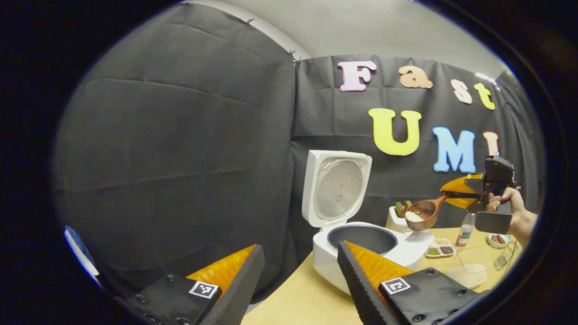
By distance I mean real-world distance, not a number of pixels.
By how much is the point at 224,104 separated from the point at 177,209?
578 millimetres

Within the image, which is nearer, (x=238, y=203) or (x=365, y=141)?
(x=238, y=203)

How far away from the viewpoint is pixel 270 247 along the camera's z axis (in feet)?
3.111

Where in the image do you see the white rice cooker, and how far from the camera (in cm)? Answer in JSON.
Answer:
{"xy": [326, 255], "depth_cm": 36.4}

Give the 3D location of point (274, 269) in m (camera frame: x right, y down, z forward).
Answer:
(-0.115, 0.877, 0.961)

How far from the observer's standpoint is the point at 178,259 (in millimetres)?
480

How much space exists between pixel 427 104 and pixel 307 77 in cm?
95.6

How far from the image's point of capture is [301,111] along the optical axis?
117.9 centimetres

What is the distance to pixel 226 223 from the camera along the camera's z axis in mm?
724

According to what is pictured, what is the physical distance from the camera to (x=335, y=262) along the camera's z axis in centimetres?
33.1

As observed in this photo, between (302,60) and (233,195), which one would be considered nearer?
(233,195)

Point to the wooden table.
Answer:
[305, 316]

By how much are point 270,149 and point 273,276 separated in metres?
1.039

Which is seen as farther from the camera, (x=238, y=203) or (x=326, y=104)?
(x=326, y=104)

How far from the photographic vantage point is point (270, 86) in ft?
3.259

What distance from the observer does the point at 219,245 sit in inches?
26.43

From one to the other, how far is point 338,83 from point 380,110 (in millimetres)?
399

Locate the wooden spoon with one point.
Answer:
[422,213]

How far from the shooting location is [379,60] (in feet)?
3.043

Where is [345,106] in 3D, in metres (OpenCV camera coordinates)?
(0.381, -0.450, 1.038)
